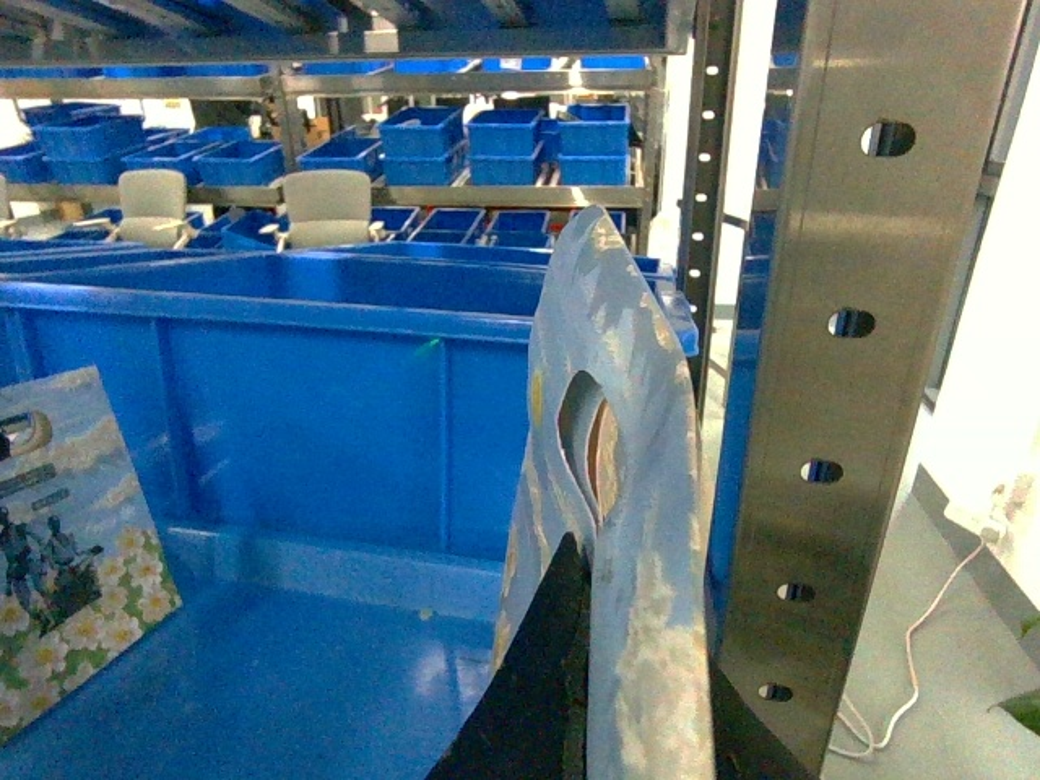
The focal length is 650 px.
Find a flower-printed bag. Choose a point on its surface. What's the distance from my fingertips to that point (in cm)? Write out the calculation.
Where the fingertips would meet: pixel (591, 552), depth ≈ 10.1 cm
Flower-printed bag: pixel (85, 576), depth ≈ 34.9 cm
Forward = object depth − fingertip depth = 34.9 − 10.1 = 24.8 cm
Right of the fingertips ≈ -25.2 cm
Down from the fingertips ≈ 7.0 cm
Straight-line distance = √(forward² + right² + down²) = √(24.8² + (-25.2)² + 7.0²) = 36.0 cm
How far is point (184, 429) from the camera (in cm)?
43.4
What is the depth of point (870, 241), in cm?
17.9
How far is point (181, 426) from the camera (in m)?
0.43
